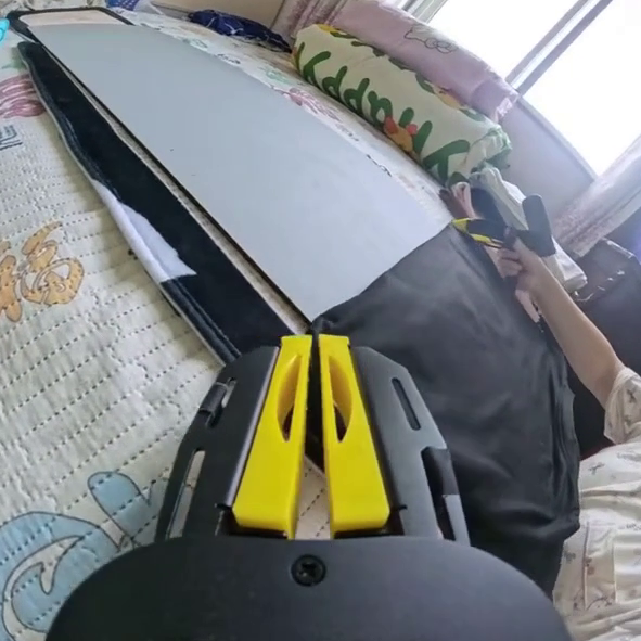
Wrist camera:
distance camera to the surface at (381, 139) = 111 cm.
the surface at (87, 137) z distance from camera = 25 cm.
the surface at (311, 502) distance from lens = 18 cm.
